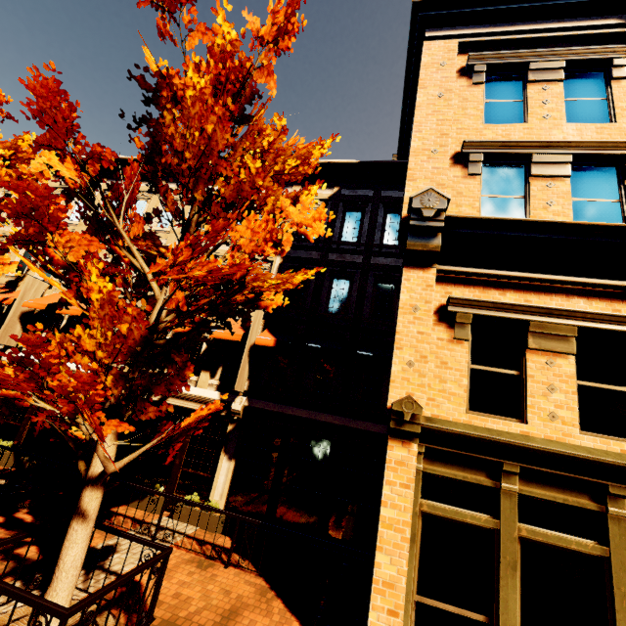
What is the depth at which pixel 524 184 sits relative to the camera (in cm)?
715

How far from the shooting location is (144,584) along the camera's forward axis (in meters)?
6.01

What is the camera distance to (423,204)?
21.0 ft

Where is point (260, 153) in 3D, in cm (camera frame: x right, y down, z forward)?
(-92, -281, 551)

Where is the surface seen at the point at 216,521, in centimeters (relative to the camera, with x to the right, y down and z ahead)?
(-275, 595, 892)

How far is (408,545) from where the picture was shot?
16.4 ft

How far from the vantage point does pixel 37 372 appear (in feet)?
13.1

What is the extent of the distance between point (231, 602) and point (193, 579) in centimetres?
103

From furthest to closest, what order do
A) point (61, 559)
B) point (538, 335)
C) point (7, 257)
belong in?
point (7, 257)
point (538, 335)
point (61, 559)

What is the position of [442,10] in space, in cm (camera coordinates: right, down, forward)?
(361, -844, 873)

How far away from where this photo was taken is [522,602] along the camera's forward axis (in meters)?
4.77

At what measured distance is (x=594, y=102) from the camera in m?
7.60

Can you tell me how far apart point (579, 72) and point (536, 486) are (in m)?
9.89

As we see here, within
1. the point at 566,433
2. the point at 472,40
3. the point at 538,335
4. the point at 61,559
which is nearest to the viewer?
the point at 61,559

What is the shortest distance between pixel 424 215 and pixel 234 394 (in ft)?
27.2

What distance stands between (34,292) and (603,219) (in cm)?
1893

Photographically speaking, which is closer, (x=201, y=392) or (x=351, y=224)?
(x=201, y=392)

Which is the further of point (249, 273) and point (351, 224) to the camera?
point (351, 224)

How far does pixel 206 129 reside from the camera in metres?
4.97

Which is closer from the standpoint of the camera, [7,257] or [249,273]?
[249,273]

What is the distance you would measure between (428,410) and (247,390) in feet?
21.3

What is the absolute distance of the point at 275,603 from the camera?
6250 mm

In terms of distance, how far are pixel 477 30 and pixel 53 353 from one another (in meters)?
12.3
